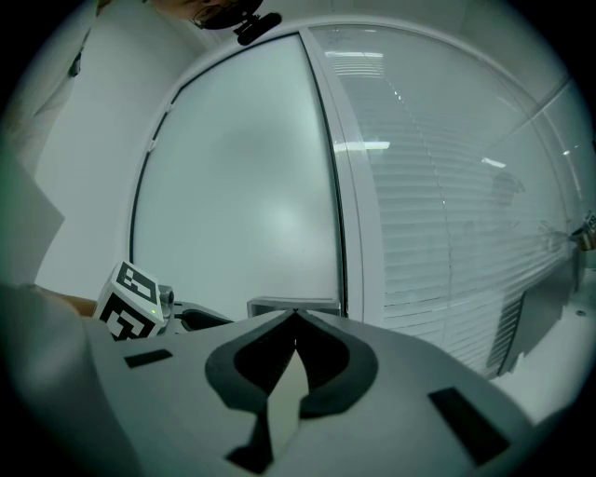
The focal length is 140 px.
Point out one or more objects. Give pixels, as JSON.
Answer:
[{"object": "handle", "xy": [292, 305]}]

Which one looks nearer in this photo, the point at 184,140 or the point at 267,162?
the point at 267,162

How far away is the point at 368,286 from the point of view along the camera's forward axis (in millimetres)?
192

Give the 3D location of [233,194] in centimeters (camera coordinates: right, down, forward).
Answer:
(-14.6, -10.3, 29.4)

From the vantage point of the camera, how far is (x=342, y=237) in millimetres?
230

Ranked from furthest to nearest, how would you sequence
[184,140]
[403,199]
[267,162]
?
[184,140] > [267,162] > [403,199]

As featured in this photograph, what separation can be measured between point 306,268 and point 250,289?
126mm

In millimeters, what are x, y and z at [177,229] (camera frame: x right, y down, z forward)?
(-355, -30, 340)

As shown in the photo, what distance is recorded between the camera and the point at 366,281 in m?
0.194

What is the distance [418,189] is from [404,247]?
0.108 metres

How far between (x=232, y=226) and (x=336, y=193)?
224mm

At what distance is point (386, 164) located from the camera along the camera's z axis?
21.0cm

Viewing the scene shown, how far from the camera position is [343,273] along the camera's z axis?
0.229m

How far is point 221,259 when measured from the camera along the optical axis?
0.956ft

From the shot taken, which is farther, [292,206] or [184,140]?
[184,140]

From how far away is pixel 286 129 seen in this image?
0.272 m

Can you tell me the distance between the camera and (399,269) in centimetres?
19.9

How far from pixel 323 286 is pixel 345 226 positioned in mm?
108
